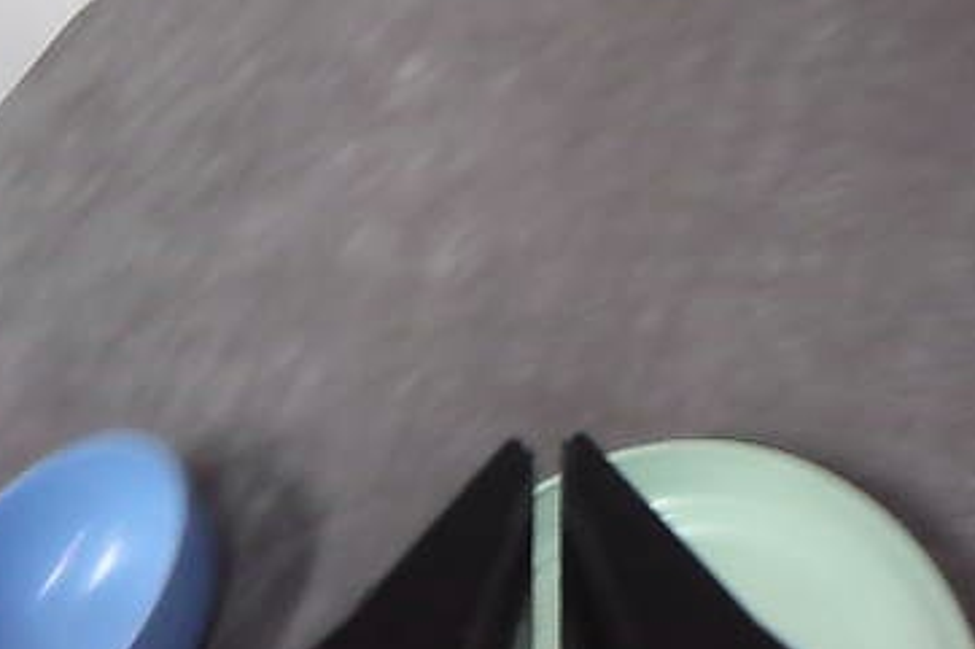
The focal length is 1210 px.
What planar move lines the claw up with the plate @ (803, 548), no forward motion?
Answer: Right: 8.1cm, down: 17.0cm
How far must you still advance to be level with the plate @ (803, 548)?
Answer: 20.8cm
